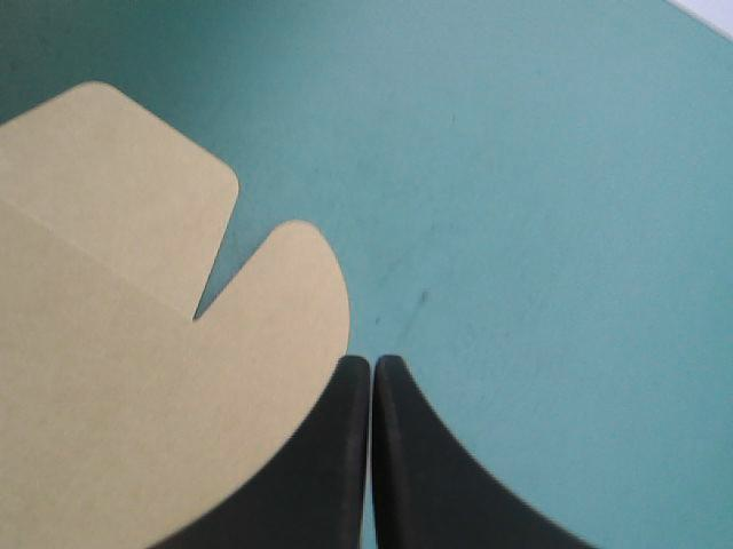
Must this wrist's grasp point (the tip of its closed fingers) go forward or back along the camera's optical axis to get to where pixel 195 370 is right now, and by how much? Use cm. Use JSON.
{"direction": "forward", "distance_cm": 23.7}

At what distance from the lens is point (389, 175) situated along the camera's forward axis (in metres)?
0.42

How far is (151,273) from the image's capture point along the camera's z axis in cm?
36.5

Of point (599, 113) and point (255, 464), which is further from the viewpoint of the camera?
point (599, 113)

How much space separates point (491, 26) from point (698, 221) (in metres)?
0.23

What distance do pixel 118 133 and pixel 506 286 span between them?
293 millimetres

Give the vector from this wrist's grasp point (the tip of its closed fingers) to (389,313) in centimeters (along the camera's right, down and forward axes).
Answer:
(1.6, 1.4, 27.6)

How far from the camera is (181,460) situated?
1.137 feet

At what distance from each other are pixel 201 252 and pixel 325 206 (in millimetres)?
91

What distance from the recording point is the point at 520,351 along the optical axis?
0.42 metres

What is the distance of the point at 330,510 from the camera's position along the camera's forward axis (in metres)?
0.07

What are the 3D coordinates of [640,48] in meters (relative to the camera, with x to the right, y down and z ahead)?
(0.238, -0.173, 0.494)

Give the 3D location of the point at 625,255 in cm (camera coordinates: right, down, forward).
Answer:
(20.7, 0.6, 45.2)

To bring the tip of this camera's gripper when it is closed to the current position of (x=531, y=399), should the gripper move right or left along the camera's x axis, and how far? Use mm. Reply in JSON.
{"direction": "right", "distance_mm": 119}

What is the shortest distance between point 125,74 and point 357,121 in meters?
0.16

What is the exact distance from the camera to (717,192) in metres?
0.48

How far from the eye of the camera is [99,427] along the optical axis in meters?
0.34

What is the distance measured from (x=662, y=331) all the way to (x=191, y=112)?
15.34 inches

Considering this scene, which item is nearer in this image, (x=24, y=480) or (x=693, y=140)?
(x=24, y=480)

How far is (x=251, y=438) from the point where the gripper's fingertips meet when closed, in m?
0.26

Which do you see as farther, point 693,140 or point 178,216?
point 693,140

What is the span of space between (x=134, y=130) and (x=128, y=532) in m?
0.25

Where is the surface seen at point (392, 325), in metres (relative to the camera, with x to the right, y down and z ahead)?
(0.019, 0.055, 0.397)

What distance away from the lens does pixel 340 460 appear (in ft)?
0.26

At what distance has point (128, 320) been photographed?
1.168 ft
